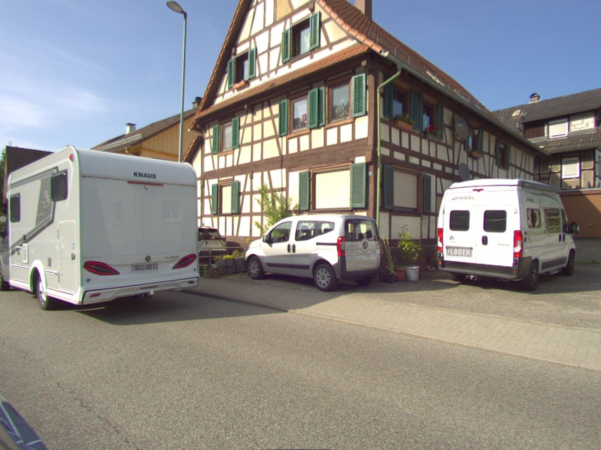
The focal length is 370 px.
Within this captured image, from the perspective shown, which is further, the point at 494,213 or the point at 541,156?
the point at 541,156

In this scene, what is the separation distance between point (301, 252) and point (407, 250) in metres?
3.20

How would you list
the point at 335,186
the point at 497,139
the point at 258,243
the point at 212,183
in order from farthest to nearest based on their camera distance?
1. the point at 497,139
2. the point at 335,186
3. the point at 258,243
4. the point at 212,183

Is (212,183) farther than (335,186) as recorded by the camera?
No

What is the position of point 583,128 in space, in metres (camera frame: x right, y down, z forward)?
(18.74, -6.25, 24.80)

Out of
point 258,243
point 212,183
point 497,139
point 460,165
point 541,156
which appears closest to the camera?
point 212,183

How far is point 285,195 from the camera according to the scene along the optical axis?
1251 cm

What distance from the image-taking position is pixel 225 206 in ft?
22.0

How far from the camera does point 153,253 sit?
18.2ft

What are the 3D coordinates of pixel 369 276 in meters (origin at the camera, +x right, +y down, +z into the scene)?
(1.57, 1.16, 8.57)

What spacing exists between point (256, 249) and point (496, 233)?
5.86 metres

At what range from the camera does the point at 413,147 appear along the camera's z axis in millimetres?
11707

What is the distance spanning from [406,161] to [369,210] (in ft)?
7.60

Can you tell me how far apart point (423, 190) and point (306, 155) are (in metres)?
3.86

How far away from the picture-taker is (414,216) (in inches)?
460

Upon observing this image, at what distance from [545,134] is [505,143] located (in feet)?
37.2

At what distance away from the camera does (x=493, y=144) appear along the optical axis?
55.4 feet

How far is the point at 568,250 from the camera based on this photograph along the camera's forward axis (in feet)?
35.8

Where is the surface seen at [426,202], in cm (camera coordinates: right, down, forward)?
(405, -70, 1203)

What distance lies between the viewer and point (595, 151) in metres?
24.2

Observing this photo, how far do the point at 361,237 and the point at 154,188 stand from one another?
538 cm

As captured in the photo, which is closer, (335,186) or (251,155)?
(335,186)

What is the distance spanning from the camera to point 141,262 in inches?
212
